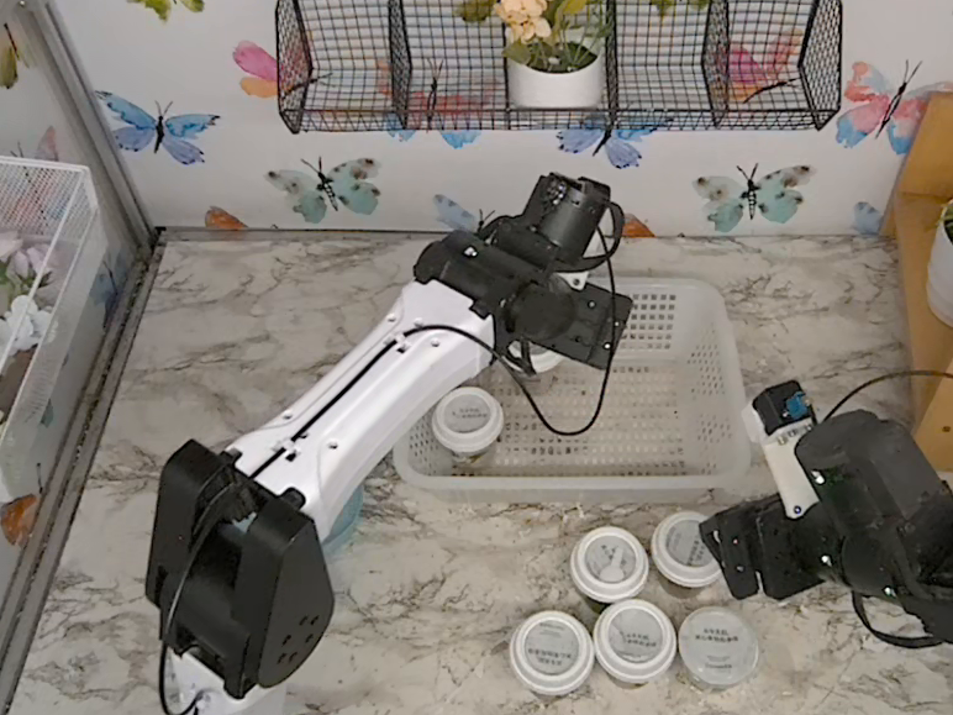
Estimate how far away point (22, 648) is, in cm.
89.7
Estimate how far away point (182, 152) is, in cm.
117.4
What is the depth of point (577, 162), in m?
1.18
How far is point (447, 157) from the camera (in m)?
1.18
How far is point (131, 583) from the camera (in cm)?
93.0
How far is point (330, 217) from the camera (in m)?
1.25
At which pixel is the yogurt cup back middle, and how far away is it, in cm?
(606, 563), 87.1 cm
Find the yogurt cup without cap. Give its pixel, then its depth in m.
(717, 646), 0.838 m
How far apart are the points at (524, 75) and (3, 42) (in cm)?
55.7
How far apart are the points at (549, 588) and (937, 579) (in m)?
0.46
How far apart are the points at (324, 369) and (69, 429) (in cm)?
31.0
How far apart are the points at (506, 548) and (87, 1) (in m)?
0.75
